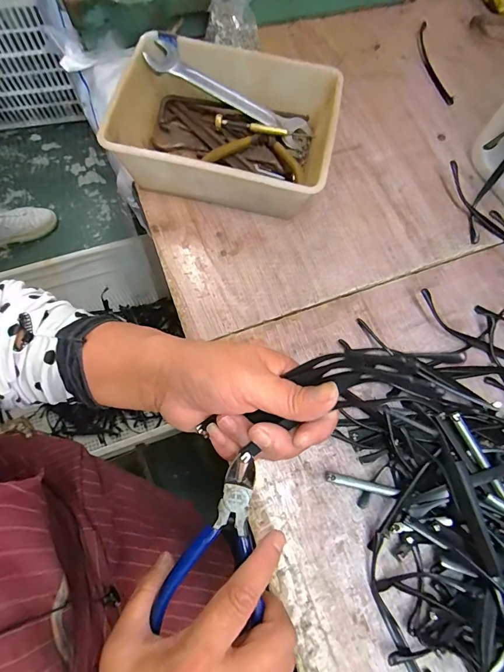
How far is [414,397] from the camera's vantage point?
1.111ft

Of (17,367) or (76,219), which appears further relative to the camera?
(76,219)

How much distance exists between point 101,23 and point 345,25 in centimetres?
30.1

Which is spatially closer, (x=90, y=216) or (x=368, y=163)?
(x=368, y=163)

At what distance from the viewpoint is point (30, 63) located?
44.92 inches

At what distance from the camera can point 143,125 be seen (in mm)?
416

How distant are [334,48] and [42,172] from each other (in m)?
1.15

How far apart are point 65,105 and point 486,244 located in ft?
4.69

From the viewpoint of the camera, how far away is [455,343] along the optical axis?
0.36 meters

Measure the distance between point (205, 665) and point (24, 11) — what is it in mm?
1431

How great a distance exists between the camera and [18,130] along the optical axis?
1.32m

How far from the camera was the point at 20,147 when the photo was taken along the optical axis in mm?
1293

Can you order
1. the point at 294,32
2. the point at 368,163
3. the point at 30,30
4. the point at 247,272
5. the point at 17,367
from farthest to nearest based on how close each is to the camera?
1. the point at 30,30
2. the point at 294,32
3. the point at 368,163
4. the point at 247,272
5. the point at 17,367

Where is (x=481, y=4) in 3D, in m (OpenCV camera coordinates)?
(0.309, -0.446, 0.516)

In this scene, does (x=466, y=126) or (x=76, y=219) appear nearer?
(x=466, y=126)

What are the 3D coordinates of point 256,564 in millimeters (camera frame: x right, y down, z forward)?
(3, 130, 219)

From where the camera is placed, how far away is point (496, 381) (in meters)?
0.35

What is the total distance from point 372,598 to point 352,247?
306 mm

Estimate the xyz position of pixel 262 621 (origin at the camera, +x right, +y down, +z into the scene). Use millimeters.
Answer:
(6, 162, 217)

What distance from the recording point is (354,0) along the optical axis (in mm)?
492

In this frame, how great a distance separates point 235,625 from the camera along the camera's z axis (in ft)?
0.67

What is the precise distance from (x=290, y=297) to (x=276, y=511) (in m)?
0.19

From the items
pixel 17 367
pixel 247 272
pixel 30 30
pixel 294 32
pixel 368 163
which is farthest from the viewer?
pixel 30 30
